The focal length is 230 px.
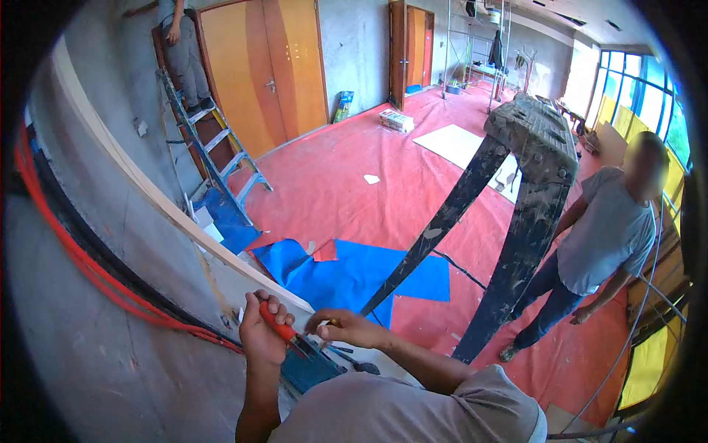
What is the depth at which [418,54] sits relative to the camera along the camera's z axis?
426.2 cm

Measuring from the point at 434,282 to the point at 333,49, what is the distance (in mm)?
3349

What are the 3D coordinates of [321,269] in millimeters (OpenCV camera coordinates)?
(-245, 352, 1752)

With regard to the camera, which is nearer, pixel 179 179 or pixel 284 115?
pixel 179 179

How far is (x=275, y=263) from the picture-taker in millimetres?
1765

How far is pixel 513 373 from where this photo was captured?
113.4 centimetres

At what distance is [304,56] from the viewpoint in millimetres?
2384

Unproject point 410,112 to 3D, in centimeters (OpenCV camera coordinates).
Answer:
(104.9, -205.1, 371.1)

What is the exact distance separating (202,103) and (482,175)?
2251 mm

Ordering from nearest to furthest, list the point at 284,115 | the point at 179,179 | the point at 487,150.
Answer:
the point at 487,150, the point at 179,179, the point at 284,115

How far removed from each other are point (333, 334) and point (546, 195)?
1.267ft

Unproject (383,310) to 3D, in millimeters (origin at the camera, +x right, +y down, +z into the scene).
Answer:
(215, 604, 1520)

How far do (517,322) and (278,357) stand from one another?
5.996ft

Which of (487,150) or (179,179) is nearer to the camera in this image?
(487,150)

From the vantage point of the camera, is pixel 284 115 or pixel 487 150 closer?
pixel 487 150

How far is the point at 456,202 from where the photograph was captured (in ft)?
1.164

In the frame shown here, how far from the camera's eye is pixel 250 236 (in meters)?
1.988

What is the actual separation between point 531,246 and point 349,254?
1.593m

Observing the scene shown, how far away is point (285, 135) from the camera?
310.8 cm

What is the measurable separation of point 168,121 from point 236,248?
4.745 feet

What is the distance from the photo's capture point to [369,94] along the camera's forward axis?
11.886ft

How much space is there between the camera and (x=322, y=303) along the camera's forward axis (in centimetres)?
148.2

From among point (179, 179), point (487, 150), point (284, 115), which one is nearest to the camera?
point (487, 150)
